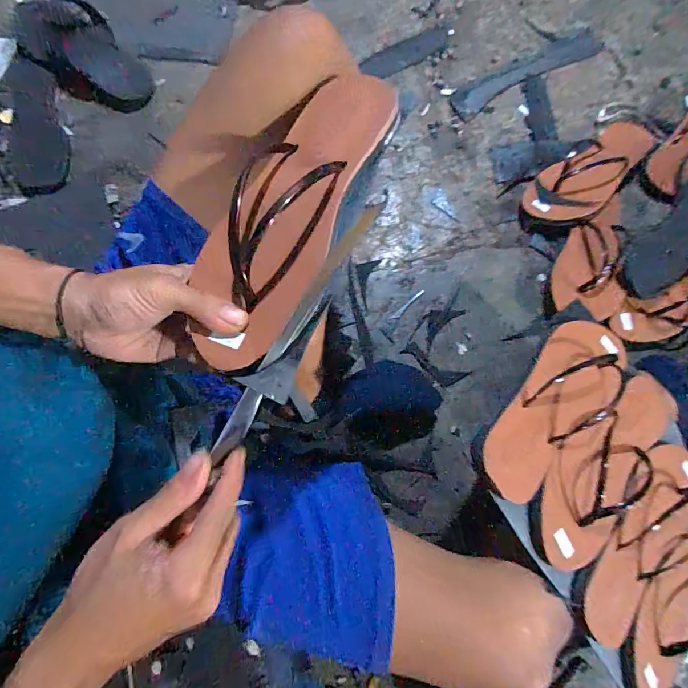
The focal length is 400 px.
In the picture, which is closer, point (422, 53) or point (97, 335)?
point (97, 335)

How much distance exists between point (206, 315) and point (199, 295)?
0.013 metres

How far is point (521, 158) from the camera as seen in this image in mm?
627

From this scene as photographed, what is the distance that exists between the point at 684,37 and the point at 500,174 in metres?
0.422

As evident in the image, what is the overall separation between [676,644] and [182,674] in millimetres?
538

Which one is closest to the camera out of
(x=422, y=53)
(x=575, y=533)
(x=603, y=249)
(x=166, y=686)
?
(x=575, y=533)

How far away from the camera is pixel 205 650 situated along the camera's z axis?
480mm

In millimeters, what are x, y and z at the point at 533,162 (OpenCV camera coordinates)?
(296, -283, 624)

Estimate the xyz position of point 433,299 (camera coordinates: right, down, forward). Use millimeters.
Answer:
(130, -64, 577)

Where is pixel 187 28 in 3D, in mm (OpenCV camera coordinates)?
(-283, -570, 722)

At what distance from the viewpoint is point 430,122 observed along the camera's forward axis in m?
0.657

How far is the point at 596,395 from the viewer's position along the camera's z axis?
16.46 inches

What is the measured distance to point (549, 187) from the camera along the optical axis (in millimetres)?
591

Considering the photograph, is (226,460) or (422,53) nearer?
(226,460)

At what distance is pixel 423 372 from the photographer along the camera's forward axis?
0.553 metres

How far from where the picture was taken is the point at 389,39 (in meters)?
0.693

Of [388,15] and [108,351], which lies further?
[388,15]

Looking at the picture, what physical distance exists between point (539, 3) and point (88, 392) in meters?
0.920

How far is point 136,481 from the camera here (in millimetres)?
309

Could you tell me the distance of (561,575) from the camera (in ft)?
1.200

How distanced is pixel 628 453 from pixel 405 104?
23.34 inches

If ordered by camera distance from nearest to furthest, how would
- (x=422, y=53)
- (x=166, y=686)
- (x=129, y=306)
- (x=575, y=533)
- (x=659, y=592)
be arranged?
(x=129, y=306)
(x=575, y=533)
(x=659, y=592)
(x=166, y=686)
(x=422, y=53)

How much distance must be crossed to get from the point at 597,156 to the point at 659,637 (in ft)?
2.022
